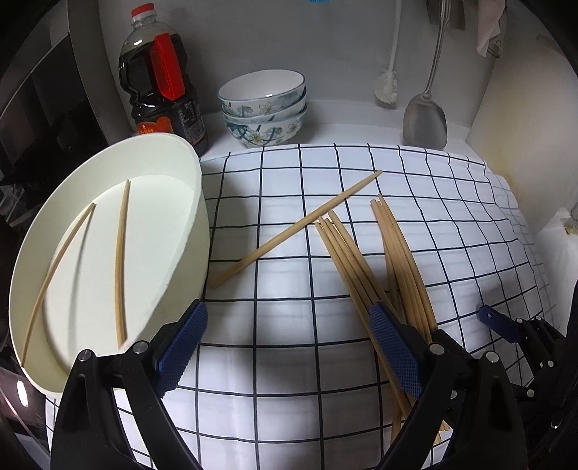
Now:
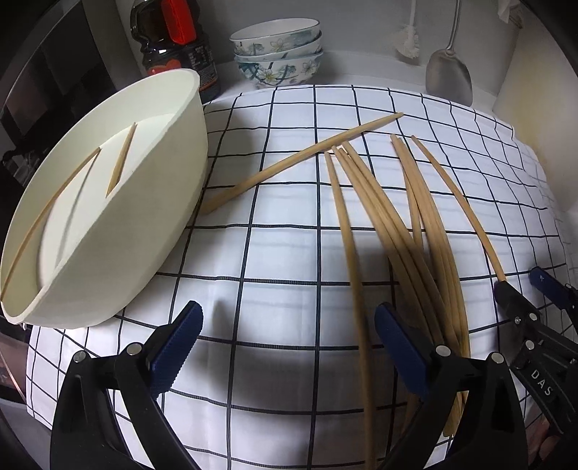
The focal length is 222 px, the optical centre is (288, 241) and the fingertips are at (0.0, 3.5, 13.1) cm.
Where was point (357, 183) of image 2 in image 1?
[341, 253]
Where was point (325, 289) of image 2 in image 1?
[322, 348]
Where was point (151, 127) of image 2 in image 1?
[147, 189]
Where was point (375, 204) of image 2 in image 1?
[357, 271]
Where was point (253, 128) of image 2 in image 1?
[246, 197]
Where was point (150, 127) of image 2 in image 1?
[145, 189]
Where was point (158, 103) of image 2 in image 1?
[151, 163]
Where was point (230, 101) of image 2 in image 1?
[220, 162]
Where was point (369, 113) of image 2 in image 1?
[350, 175]
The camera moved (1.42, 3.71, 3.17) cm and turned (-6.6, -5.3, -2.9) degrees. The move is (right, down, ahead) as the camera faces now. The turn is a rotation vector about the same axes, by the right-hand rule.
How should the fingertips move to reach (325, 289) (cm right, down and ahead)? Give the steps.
Same point in image 1: (322, 348)
Lens distortion: too large to triangulate
Depth by eye ~ 13.0 cm
Right of the camera = (x - centre x) * depth / focal length = (325 - 288) * 13.0 / 222 = 2.2 cm
Down from the camera = (y - centre y) * depth / focal length = (289 - 241) * 13.0 / 222 = 2.8 cm
Offset = (right, down, depth) - fingertips = (2.2, 2.8, 13.0) - (0.0, 3.5, 13.1) = (2.2, -0.7, -0.1) cm
Would closing now pinch that exact spot? maybe
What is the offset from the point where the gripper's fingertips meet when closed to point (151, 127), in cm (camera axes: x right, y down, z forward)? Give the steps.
Same point in image 1: (147, 189)
Lens distortion: too large to triangulate
Depth by eye ~ 20.2 cm
Right of the camera ~ -16.4 cm
Down from the camera ~ -13.6 cm
Offset = (right, down, depth) - fingertips = (-16.4, -13.6, 20.2) - (0.0, 3.5, 13.1) = (-16.4, -17.1, 7.1) cm
Would closing now pinch that exact spot? no
